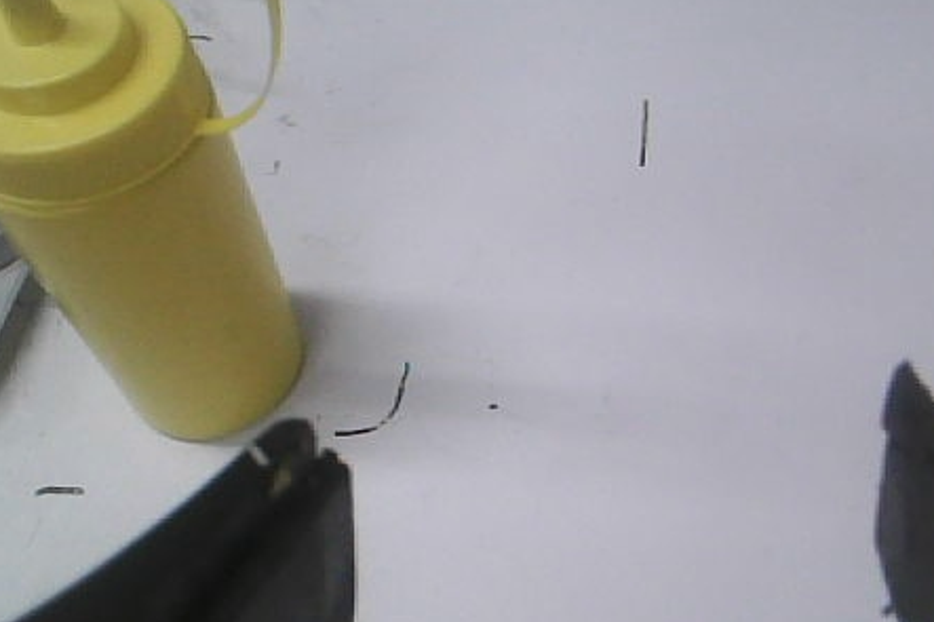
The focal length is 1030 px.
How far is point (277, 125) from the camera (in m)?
0.441
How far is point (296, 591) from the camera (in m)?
0.100
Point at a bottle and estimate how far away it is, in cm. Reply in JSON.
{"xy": [68, 95], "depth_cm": 23.1}
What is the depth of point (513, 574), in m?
0.334
